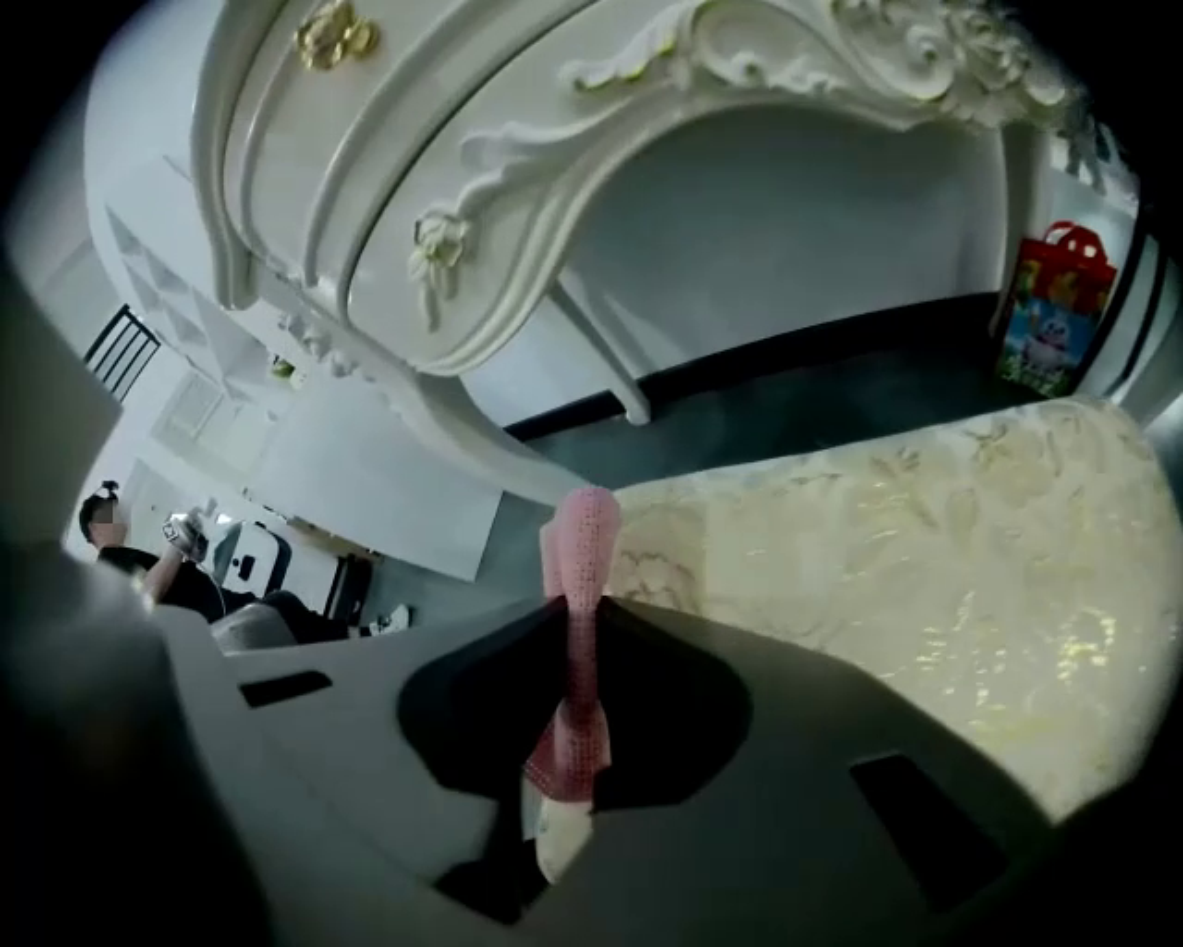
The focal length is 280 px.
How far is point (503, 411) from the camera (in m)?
1.002
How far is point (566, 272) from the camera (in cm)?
50.6
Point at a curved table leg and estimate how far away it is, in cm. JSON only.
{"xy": [437, 409], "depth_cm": 26.0}
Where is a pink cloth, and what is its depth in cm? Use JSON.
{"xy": [594, 515], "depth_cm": 10.6}
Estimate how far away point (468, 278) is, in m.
0.116
